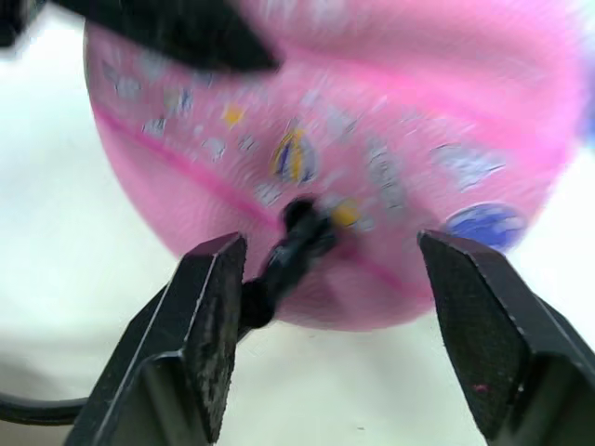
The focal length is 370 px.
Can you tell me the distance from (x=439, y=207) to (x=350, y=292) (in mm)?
40

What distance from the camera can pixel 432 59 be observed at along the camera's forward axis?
0.331ft

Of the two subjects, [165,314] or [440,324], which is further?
[440,324]

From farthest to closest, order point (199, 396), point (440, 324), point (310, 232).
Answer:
point (310, 232) → point (440, 324) → point (199, 396)

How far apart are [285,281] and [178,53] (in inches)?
2.99

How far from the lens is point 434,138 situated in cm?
10.6

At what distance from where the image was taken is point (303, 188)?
0.120 metres

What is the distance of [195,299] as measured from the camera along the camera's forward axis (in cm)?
6.5

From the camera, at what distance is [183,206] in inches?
5.25

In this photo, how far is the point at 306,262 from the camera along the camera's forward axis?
11.4cm

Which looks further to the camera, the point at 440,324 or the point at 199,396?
the point at 440,324

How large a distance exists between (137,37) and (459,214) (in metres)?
0.110

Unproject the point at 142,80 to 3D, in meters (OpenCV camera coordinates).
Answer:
(-0.052, -0.047, 0.122)

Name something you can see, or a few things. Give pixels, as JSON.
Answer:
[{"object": "black needle", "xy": [302, 223]}]

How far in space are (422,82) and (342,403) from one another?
0.463ft

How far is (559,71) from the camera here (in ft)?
0.325

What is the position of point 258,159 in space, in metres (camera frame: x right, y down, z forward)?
(-0.013, -0.020, 0.123)

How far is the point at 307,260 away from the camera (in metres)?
0.115
